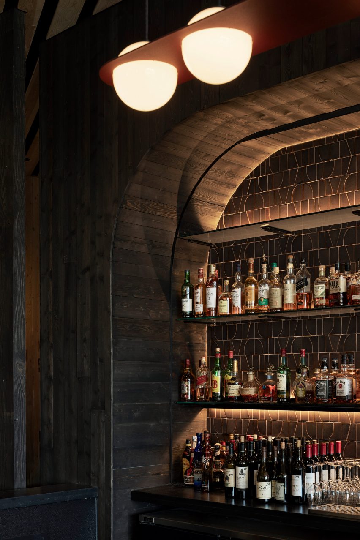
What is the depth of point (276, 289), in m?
3.363
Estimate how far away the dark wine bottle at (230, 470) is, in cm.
322.5
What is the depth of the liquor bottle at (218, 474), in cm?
346.5
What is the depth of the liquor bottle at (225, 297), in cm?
362.3
